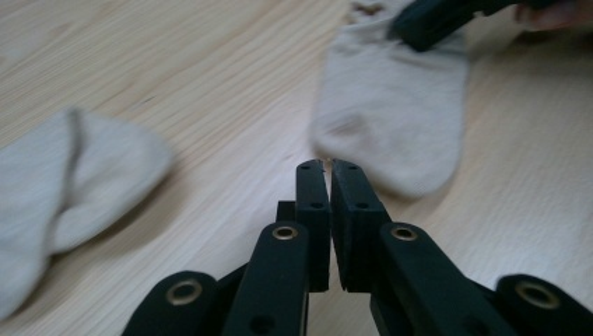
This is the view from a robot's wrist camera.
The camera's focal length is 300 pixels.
Estimate the camera's range to point [125, 34]. Report lengths in inches. Format: JSON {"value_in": 8.6}
Range to point [567, 97]? Report lengths in inches. Format: JSON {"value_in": 6.8}
Give me the range from the camera to point [404, 67]. Report lengths in inches. Format: JSON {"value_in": 7.3}
does point [465, 95] sit further than 10 inches away from the lens
Format: JSON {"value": false}
What's the depth of point [543, 186] in this frame? Report lengths in inches. Format: JSON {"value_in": 5.7}
In this image, is point [334, 52] over 3.1 inches away from the camera? Format: JSON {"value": true}
From the camera, how far is point [193, 146]? Report lengths in inches. Format: JSON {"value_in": 6.5}
In three-dimensional space, how far apart are point [543, 186] and point [567, 97]? Report lengths in inches. Format: JSON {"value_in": 2.6}
